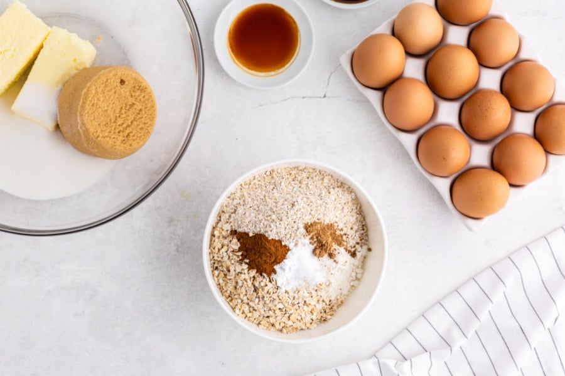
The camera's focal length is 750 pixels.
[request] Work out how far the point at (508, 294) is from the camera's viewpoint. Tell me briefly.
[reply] Looks like 69.8 cm.
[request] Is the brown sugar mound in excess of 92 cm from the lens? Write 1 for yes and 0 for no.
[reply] 0
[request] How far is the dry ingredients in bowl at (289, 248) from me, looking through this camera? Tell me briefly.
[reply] Estimated at 60.7 cm.
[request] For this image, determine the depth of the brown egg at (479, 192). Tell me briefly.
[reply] Depth: 62.6 cm.
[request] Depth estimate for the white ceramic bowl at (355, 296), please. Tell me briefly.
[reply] Close to 64.1 cm.
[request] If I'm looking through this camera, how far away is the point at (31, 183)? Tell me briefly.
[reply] The depth is 60.0 cm.
